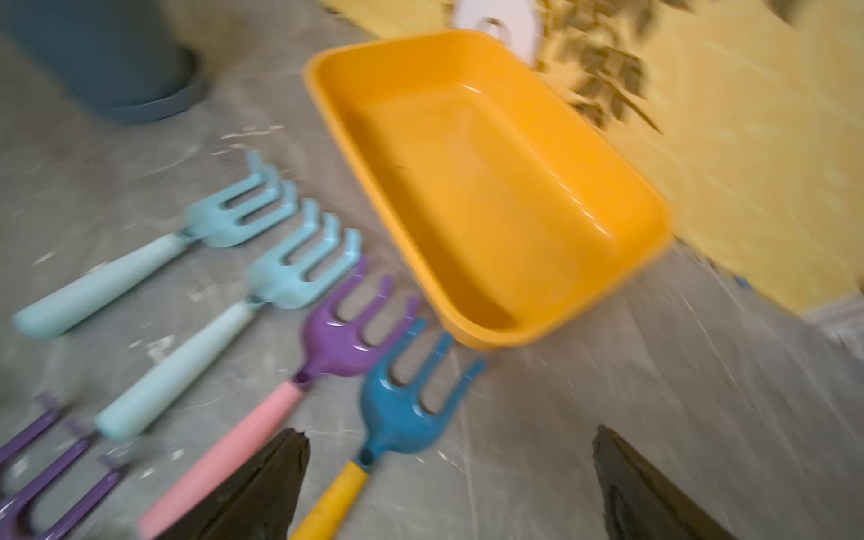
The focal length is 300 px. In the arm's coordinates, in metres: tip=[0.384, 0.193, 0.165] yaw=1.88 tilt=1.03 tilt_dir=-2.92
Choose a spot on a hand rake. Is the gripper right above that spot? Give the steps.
Hand rake: pixel (277, 282)
Where the gripper would land: (411, 462)
Gap right in the picture ≈ -0.131 m
Gap up in the picture ≈ 0.132 m
Picture right, in the arm's axes = (cos(yaw), sin(yaw)) = (cos(1.88), sin(1.88)) = (-0.304, 0.953)
Picture up, in the arm's axes = (-sin(yaw), cos(yaw)) = (-0.953, -0.304)
Move = gap right × picture right + gap up × picture up = -0.131 × (-0.304, 0.953) + 0.132 × (-0.953, -0.304) = (-0.086, -0.165) m
New position = tip + move = (0.384, 0.193) + (-0.086, -0.165) = (0.298, 0.028) m
Distance to move = √((-0.086)² + (-0.165)²) = 0.186 m
Lined up (within 0.02 m)? 0.186 ≥ 0.02, so no
